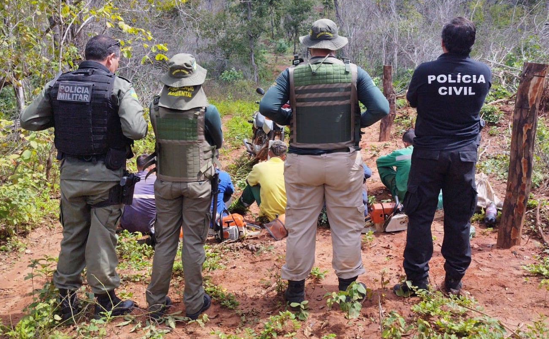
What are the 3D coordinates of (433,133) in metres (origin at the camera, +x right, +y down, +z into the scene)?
(1.12, -0.25, 3.08)

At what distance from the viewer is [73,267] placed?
3.18m

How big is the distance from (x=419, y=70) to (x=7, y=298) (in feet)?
12.5

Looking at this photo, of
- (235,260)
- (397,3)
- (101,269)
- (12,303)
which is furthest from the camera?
(397,3)

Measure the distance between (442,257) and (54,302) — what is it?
134 inches

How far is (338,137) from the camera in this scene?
122 inches

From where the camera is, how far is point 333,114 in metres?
3.09

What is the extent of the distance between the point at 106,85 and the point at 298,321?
6.91 ft

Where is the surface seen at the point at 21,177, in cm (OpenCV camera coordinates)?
(-284, 9, 499)

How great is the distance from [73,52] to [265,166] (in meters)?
2.67

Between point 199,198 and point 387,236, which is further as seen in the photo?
point 387,236

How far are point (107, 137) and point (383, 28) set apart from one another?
15729 mm

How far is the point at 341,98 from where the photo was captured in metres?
3.08

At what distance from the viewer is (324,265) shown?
13.4 ft

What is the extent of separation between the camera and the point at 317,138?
3106 millimetres

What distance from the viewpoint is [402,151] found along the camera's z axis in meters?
5.42

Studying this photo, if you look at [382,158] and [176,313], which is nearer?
[176,313]

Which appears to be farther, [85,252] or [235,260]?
[235,260]

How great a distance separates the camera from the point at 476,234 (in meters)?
4.67

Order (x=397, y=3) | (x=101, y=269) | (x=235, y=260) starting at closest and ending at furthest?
(x=101, y=269) → (x=235, y=260) → (x=397, y=3)

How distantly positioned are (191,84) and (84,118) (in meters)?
0.76

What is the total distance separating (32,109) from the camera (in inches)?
121

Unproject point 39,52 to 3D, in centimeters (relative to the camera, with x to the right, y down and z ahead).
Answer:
(-285, -142, 544)
